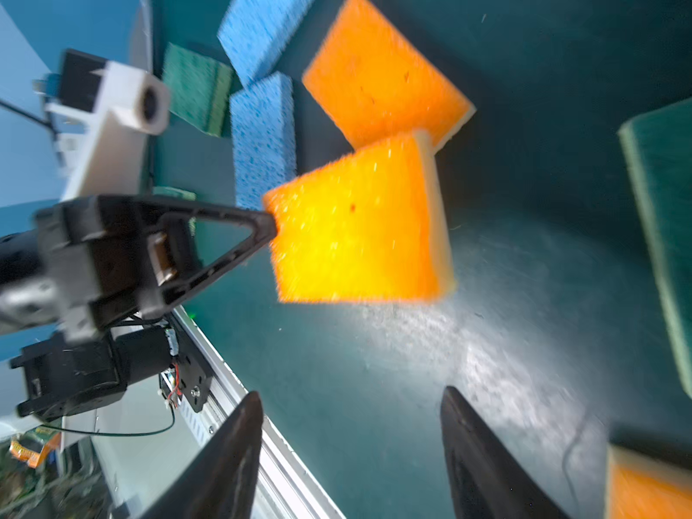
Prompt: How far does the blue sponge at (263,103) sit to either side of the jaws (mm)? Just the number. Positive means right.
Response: -77

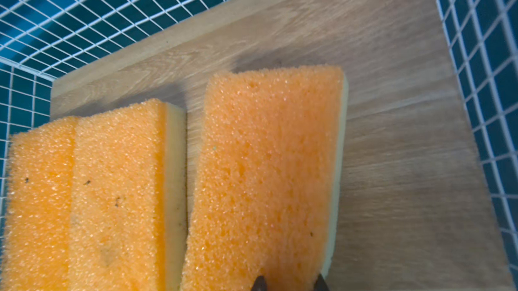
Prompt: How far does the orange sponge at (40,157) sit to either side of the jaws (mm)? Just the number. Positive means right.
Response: -169

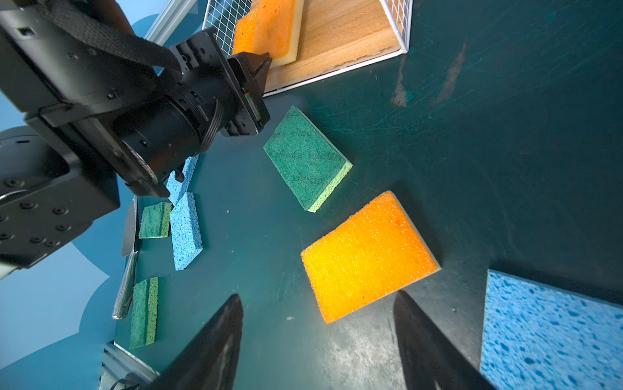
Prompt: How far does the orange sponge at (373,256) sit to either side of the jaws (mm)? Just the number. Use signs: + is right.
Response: 53

